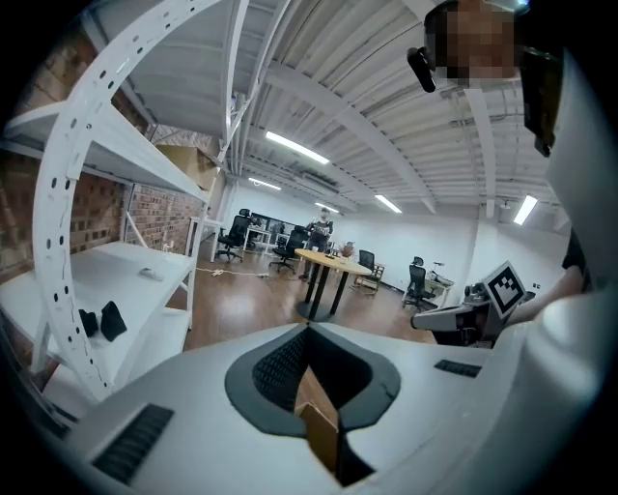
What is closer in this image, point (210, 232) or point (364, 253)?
point (364, 253)

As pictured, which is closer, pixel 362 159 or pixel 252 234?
pixel 362 159

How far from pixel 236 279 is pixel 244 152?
3.726m

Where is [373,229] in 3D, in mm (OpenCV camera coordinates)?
(2312, -569, 5043)

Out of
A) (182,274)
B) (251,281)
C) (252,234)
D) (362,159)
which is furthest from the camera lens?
(252,234)

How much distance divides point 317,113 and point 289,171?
244.5 cm

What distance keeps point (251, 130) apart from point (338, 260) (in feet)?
10.456

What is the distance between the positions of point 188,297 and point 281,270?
262.6cm

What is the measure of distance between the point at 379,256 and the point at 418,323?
4970 millimetres

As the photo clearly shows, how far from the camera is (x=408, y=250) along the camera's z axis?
3.939 m

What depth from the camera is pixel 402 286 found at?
3881mm

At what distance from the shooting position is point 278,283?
252.2cm

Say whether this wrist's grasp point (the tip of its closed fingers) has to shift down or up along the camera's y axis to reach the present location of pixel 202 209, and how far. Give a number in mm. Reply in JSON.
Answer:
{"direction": "up", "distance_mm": 286}

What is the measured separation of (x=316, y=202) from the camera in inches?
209.19

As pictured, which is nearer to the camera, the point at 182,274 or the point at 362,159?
the point at 182,274

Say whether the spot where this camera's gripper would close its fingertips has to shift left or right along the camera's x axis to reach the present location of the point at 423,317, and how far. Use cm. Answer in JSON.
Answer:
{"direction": "right", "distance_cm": 18.2}

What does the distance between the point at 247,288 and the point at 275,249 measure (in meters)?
1.521

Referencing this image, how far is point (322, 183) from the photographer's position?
450.8cm

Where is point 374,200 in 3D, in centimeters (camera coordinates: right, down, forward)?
(212.8, -147.1, 447.6)

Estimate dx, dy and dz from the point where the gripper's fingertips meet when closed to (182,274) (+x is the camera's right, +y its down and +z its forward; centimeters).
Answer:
(-64.2, 9.2, 48.3)

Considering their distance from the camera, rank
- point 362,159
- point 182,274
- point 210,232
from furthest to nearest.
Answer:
point 210,232 → point 362,159 → point 182,274

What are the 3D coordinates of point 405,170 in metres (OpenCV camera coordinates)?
(1.914, -1.497, 2.441)

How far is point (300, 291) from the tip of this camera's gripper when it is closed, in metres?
2.461

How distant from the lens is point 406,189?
3.438m

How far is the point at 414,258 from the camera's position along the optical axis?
9.140 feet

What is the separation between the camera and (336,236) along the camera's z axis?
5737 millimetres

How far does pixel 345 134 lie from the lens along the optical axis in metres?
2.292
